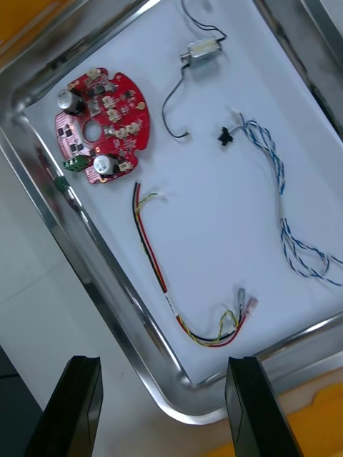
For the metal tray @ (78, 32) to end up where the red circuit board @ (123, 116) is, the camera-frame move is 0.04 m to the right, 0.07 m down and 0.00 m forward.
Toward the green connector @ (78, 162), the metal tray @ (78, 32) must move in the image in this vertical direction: down.
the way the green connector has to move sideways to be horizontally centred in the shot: right.
